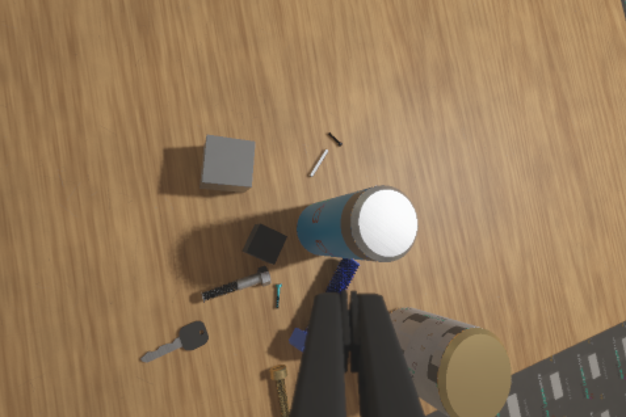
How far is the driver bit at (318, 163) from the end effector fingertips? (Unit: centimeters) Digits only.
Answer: 28.3
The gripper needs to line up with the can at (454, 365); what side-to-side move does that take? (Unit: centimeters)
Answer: 9.0 to the right
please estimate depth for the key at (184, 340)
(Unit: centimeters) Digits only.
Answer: 31.3
